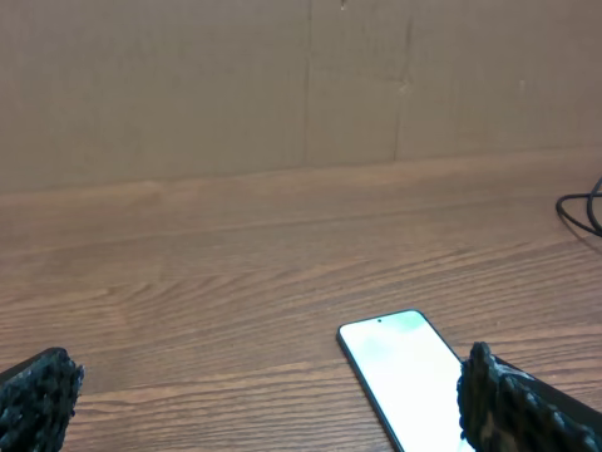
What is the separation between the fingertips and the phone at column 405, row 363 (mm)? Number only.

230

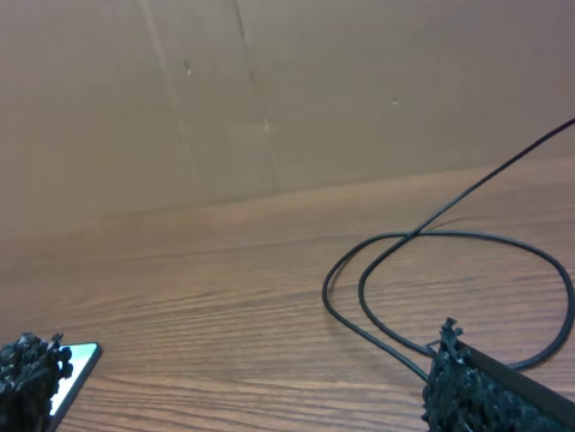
What is the separation between the fingertips and the phone at column 86, row 352 (mm)? Number only.

358

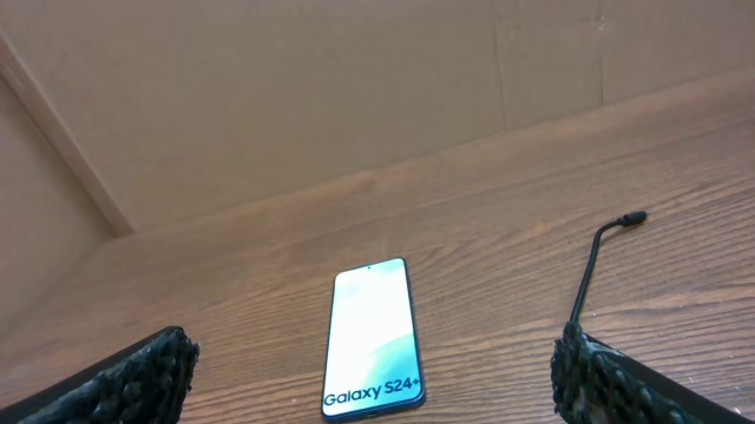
What is the separation between the fingertips and the phone at column 373, row 384 (mm)? Number only.

197

